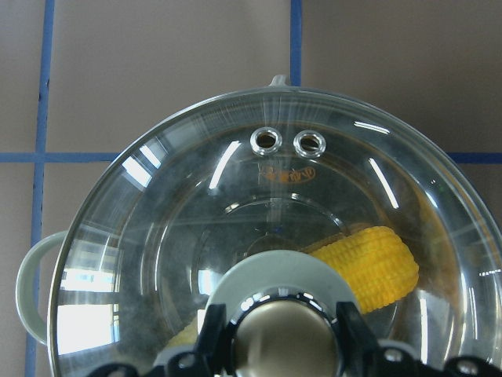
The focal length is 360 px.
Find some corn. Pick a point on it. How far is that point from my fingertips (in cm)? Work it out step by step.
Where the fingertips would meet: pixel (280, 322), depth: about 16.0 cm
Corn: pixel (373, 261), depth: about 23.1 cm
Forward = object depth - fingertip depth = 23.1 - 16.0 = 7.1 cm
Right of the fingertips: about 6.4 cm
Down from the fingertips: about -1.2 cm
Straight-line distance = sqrt(forward^2 + right^2 + down^2) = sqrt(7.1^2 + 6.4^2 + (-1.2)^2) = 9.6 cm
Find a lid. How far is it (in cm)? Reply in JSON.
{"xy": [128, 290], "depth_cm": 23.4}
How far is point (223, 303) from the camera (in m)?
0.15
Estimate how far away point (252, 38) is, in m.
0.34
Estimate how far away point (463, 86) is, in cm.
32.7
